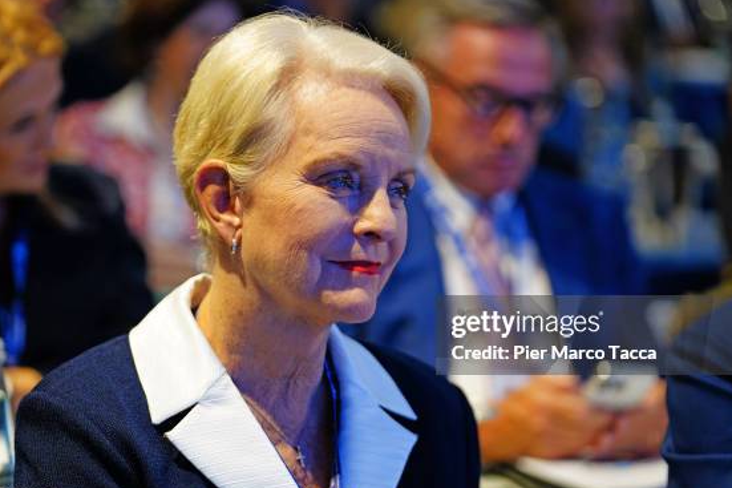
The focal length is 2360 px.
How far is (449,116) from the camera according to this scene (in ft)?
18.9

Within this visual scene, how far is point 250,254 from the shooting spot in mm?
3105

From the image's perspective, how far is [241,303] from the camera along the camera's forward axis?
125 inches

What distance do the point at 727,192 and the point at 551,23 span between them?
752 millimetres

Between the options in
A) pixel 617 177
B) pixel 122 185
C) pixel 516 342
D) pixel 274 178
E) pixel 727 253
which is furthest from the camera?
pixel 617 177

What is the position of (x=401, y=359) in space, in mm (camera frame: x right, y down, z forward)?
(57, 185, 3777)

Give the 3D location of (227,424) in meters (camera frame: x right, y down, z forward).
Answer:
(-0.18, 0.24, 3.09)

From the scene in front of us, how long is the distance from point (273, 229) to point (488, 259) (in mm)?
2735

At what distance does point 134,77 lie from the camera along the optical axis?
762 cm

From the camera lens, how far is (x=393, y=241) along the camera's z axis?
10.3 ft

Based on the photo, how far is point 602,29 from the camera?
369 inches

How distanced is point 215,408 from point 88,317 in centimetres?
202

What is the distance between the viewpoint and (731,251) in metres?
5.26

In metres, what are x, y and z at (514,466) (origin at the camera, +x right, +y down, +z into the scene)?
(0.29, 0.44, 4.65)

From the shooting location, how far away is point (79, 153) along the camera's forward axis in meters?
7.10

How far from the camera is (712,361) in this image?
138 inches

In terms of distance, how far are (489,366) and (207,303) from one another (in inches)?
43.0

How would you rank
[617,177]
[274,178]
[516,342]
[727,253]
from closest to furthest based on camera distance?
[274,178], [516,342], [727,253], [617,177]

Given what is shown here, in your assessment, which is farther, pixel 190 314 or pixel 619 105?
pixel 619 105

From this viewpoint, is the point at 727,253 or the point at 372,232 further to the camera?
the point at 727,253

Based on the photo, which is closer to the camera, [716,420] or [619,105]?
[716,420]

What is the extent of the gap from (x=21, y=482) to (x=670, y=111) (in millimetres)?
7043

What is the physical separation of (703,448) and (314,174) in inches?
31.4
